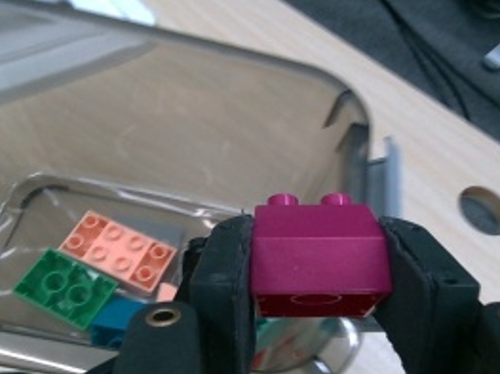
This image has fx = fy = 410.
The overall length of the green brick near column 61, row 285 works out to two inches.
